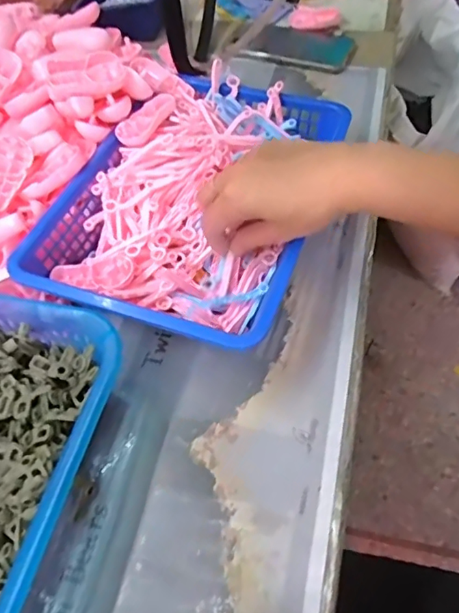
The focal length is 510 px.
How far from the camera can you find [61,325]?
378 millimetres

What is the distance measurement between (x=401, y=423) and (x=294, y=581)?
33.44 inches

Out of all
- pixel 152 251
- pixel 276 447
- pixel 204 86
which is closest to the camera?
pixel 276 447

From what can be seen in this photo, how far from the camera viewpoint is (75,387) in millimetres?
368

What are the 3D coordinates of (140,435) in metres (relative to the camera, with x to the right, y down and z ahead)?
(-0.067, 0.097, 0.383)

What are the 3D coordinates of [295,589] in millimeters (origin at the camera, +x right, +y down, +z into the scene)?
(42, 177, 316)

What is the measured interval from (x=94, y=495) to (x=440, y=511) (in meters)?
0.853

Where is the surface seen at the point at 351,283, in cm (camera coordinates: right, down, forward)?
(10.8, -2.1, 44.5)

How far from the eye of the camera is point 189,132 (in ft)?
1.532

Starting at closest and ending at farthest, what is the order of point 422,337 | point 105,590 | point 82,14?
point 105,590 < point 82,14 < point 422,337

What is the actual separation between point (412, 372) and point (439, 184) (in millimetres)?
913

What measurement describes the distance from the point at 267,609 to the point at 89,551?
0.122 meters

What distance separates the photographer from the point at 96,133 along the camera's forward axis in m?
0.482

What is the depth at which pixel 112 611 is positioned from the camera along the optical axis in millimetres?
314

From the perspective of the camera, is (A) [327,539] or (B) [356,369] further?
(B) [356,369]

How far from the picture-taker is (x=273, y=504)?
34.4cm

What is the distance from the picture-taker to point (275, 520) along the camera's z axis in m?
0.337

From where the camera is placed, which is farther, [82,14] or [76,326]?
[82,14]

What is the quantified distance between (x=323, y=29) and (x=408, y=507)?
2.805ft

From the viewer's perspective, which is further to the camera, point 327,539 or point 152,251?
point 152,251

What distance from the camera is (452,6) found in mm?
1013

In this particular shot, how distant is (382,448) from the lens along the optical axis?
1053 millimetres

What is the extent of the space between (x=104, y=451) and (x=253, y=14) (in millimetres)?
633
